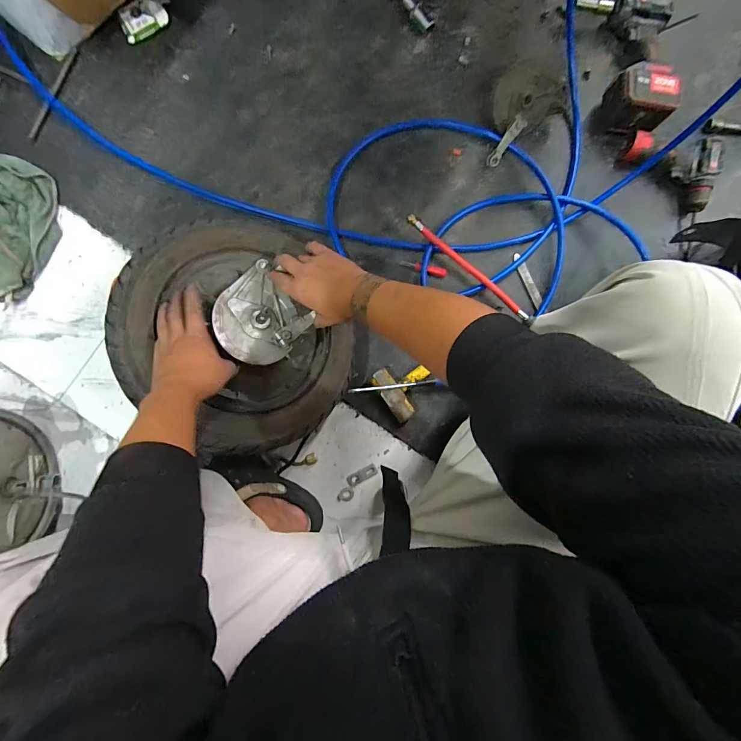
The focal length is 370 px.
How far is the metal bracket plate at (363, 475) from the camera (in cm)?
76.7
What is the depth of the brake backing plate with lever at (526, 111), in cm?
73.7
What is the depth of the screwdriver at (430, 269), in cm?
76.0
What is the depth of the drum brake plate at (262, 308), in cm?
55.6
